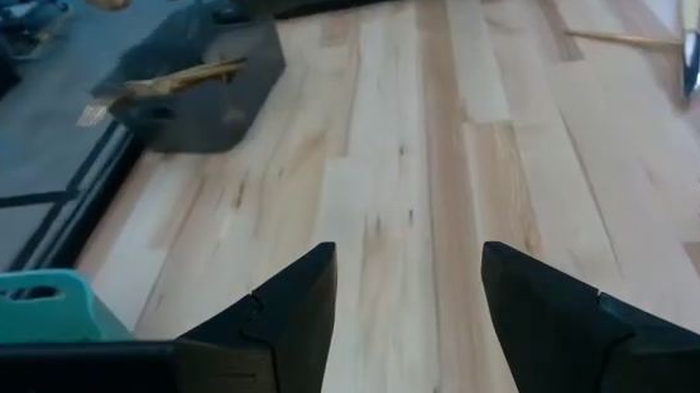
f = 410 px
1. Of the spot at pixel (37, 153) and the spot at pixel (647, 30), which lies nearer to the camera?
The spot at pixel (647, 30)
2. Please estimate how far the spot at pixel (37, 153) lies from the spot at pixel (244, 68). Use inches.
89.8 in
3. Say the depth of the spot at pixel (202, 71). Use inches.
18.1 in
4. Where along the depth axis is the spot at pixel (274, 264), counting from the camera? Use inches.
12.9 in
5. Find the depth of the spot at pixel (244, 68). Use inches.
17.3 in
